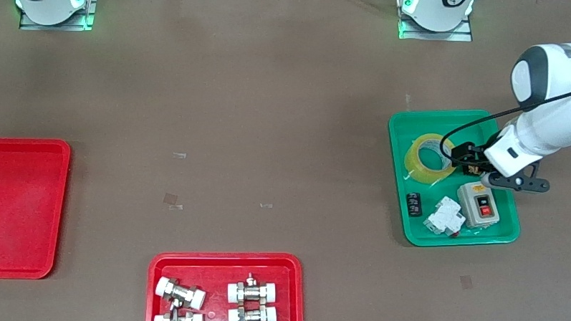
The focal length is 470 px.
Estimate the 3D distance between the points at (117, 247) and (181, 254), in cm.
15.4
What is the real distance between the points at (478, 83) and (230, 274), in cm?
80.3
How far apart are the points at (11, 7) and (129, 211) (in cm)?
67.9
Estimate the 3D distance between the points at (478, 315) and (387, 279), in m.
0.21
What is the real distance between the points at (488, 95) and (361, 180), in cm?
41.3
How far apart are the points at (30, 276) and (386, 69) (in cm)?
100.6
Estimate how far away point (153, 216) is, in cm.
110.1
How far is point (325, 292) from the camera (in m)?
1.04
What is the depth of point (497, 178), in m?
0.86
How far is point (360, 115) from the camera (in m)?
1.19
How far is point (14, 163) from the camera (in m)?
1.14
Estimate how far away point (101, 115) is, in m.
1.19
